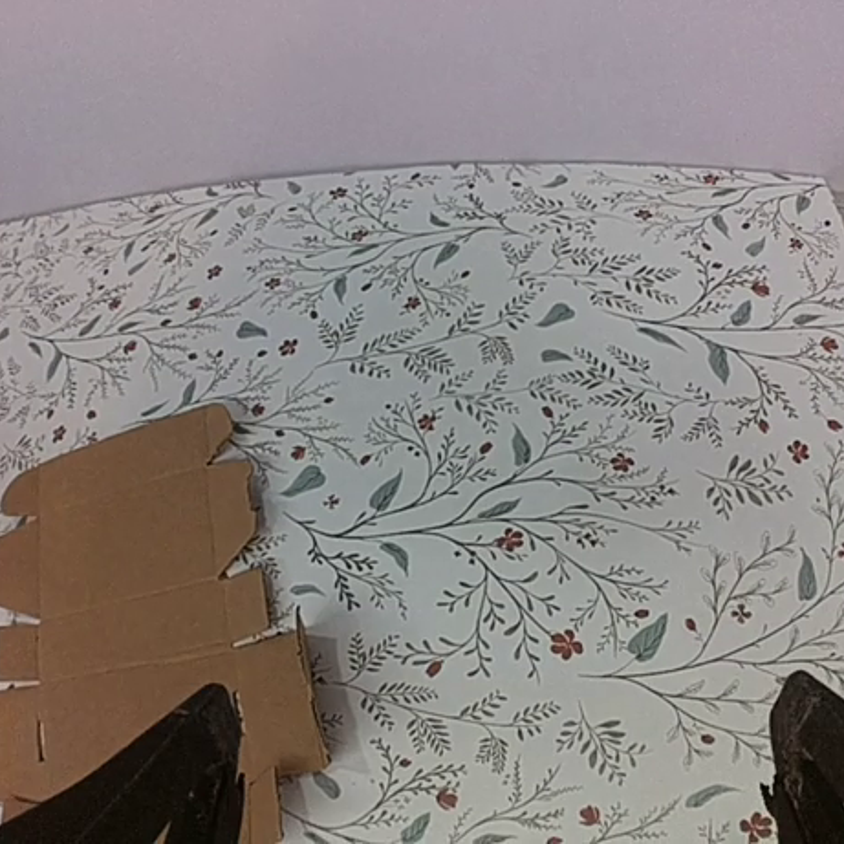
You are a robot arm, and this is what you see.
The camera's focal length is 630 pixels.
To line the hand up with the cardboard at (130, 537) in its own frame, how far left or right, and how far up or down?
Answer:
27.3 cm to the left; 17.4 cm down
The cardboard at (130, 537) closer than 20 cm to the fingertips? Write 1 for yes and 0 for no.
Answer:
0
